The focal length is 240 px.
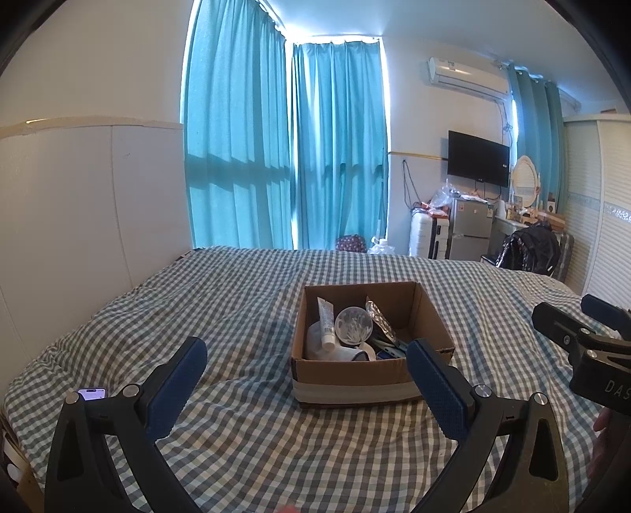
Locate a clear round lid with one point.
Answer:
(353, 324)

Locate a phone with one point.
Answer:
(92, 393)

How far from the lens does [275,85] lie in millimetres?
1546

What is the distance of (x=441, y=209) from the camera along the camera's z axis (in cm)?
183.3

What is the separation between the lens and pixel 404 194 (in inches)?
82.98

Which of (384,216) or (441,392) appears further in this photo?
(384,216)

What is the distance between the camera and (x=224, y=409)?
290mm

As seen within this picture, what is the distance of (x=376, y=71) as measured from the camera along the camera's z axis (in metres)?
1.749

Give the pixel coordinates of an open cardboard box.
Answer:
(355,379)

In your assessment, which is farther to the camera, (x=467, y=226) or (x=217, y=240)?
(x=467, y=226)

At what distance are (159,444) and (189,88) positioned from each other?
116.1 cm

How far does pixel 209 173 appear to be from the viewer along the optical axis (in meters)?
1.045

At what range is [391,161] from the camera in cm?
203.8

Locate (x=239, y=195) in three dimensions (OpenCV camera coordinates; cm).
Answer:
(-38.2, -43.0, 131.6)

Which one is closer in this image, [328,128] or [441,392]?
[441,392]

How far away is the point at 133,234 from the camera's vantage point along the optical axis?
0.581m

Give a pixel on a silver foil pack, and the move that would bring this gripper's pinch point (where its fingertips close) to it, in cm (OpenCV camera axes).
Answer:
[379,320], offset (12.6, 4.9, 26.5)

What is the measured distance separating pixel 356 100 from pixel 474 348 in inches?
95.88

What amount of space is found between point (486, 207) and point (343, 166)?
142.5 centimetres

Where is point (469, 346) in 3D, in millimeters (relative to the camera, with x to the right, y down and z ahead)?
(325, 151, 387)

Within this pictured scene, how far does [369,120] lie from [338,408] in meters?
2.440

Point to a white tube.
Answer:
(326, 328)
